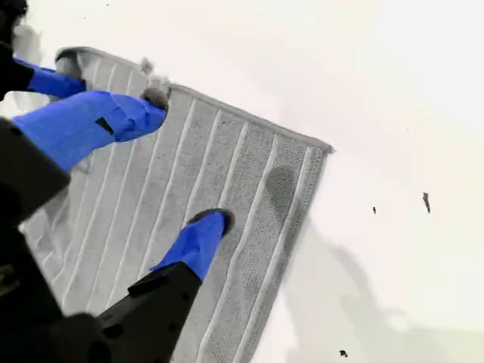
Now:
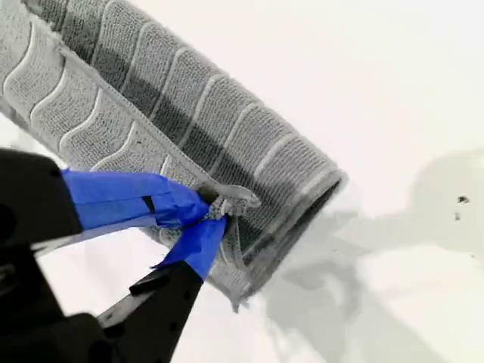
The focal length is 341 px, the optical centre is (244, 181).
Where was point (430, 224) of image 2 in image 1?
out of view
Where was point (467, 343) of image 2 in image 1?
out of view
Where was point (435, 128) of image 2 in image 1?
[336, 286]
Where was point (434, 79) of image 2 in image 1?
[330, 244]
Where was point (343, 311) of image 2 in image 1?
out of view
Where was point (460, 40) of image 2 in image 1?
[346, 215]
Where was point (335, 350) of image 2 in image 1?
out of view
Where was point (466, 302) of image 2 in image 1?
out of view
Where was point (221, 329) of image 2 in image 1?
out of view
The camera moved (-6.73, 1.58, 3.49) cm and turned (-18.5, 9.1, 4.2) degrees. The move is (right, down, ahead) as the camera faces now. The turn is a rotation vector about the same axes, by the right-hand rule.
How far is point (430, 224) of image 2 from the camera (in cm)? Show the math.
Match in image 1: out of view, so can't triangulate
Estimated depth ≈ 16.9 cm
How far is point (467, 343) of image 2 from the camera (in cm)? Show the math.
Match in image 1: out of view, so can't triangulate
Estimated depth ≈ 17.7 cm
